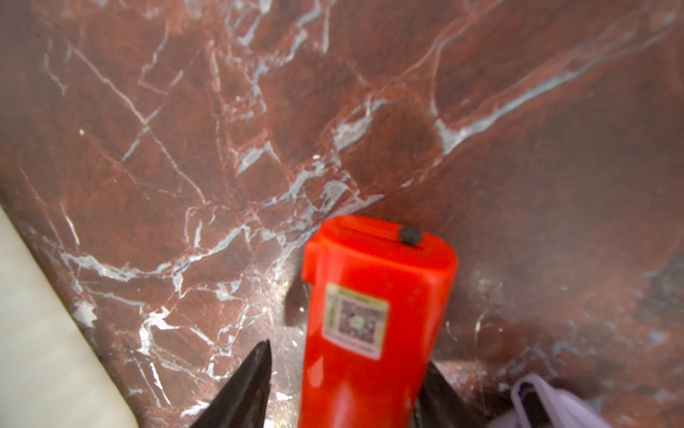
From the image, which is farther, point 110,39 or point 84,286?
point 84,286

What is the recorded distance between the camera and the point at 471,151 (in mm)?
68

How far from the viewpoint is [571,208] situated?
6.7 centimetres

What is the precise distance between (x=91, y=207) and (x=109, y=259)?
0.97 inches

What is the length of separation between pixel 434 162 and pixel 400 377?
0.182ft

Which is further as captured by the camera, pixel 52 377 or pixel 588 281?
pixel 52 377

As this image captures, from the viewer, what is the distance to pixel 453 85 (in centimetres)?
6.4

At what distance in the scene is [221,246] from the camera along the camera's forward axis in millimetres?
98

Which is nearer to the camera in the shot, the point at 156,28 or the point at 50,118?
the point at 156,28

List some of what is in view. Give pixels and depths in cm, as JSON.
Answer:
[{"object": "red torch", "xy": [378, 282], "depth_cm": 5.5}]

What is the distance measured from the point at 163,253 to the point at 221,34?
0.085 metres

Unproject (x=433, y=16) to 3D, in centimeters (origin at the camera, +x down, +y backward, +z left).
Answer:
(-4.6, -6.0, -2.5)

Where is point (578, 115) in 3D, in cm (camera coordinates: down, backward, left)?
(-2.3, -6.0, -6.1)

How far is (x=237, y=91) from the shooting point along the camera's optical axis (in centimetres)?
7.6

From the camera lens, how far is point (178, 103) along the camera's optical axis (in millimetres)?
82

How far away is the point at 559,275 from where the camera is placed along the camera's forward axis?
0.243 feet

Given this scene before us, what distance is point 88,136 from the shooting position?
9.4 cm

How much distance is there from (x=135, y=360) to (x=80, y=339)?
0.030 meters
